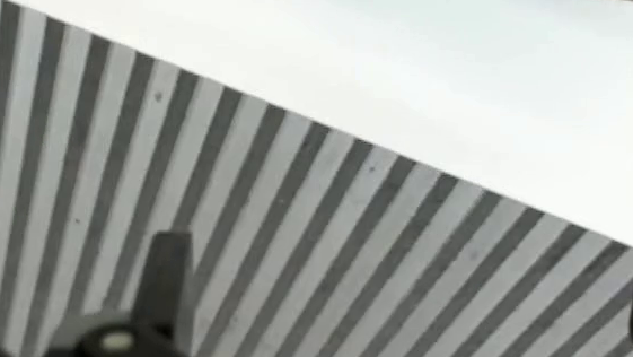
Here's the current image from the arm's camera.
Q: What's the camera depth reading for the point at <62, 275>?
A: Approx. 44.4 cm.
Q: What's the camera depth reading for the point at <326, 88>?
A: Approx. 33.2 cm.
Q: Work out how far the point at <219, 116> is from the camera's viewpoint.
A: Approx. 35.7 cm.
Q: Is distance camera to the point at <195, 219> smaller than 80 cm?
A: Yes.
